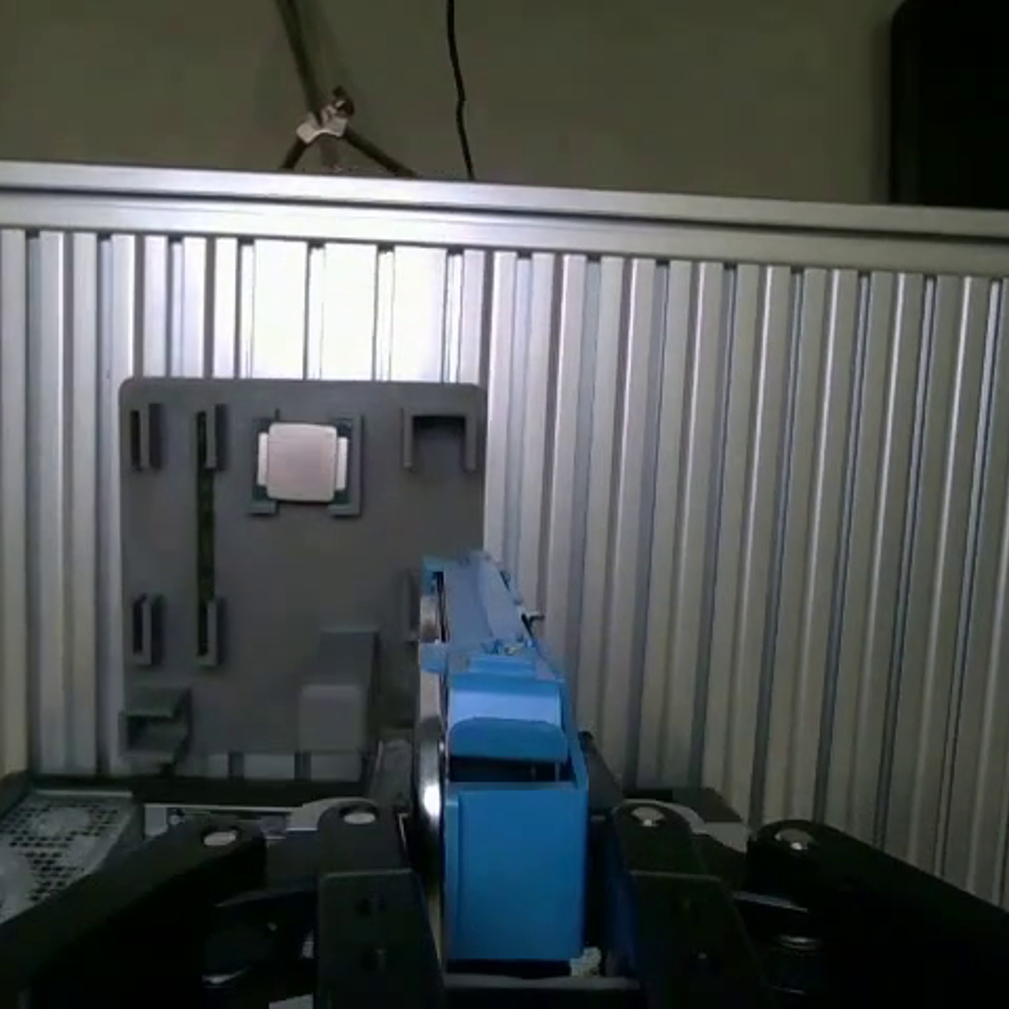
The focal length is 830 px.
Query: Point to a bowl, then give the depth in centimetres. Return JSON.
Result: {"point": null, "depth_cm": null}
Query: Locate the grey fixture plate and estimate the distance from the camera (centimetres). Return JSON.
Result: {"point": [297, 633], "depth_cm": 48.2}
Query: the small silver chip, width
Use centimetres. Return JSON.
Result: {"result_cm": 5.0}
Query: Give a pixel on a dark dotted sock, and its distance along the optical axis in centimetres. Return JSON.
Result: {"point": null, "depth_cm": null}
